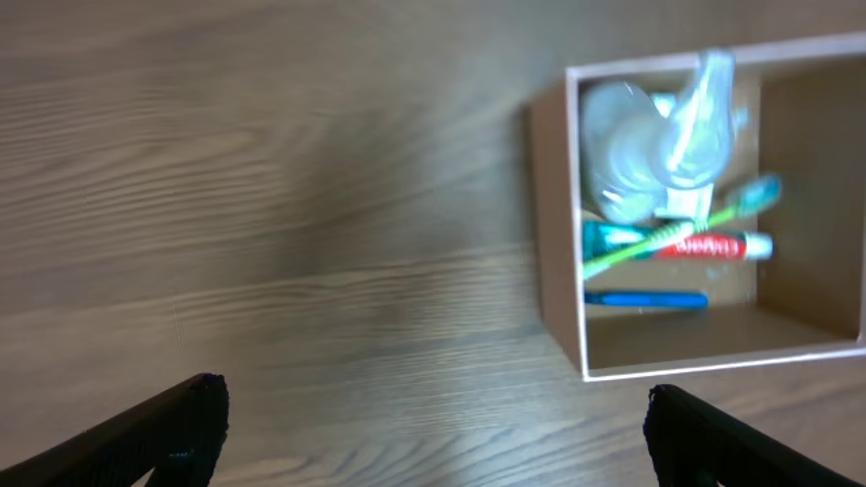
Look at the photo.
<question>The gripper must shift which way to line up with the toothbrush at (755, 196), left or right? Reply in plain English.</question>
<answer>From what I can see, right.</answer>
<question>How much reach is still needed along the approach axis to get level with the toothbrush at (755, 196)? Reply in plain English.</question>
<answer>24.9 cm from the fingertips.</answer>
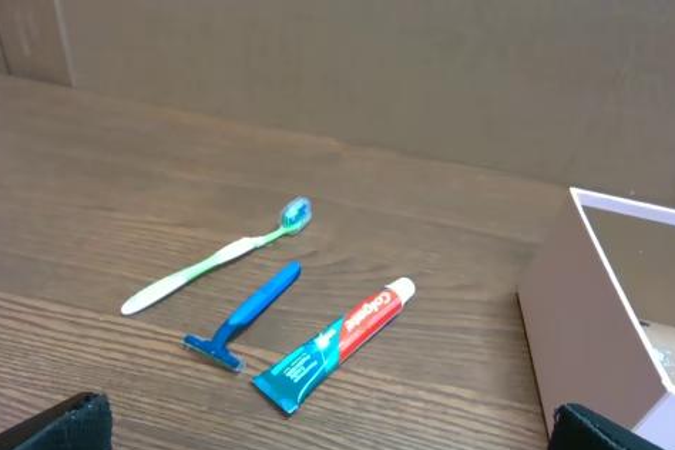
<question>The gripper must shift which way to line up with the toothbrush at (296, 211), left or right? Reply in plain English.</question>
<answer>From what I can see, left.</answer>
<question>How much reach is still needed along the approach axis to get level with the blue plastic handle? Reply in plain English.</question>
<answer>21.8 cm from the fingertips.</answer>
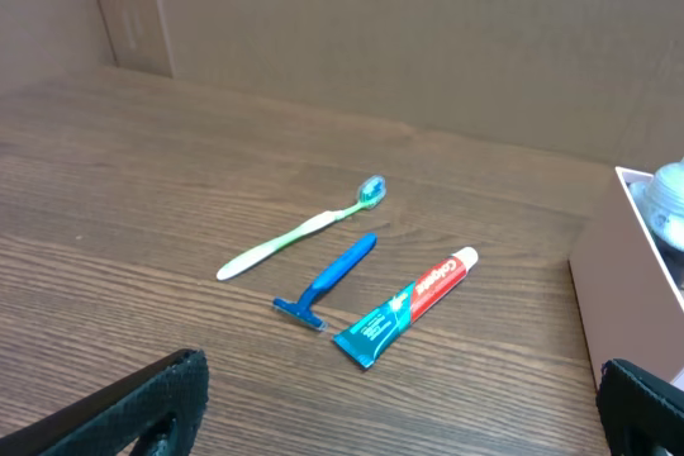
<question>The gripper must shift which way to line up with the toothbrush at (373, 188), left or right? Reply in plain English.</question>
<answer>From what I can see, left.</answer>
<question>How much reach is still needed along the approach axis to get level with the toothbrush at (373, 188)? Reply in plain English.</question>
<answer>32.2 cm from the fingertips.</answer>
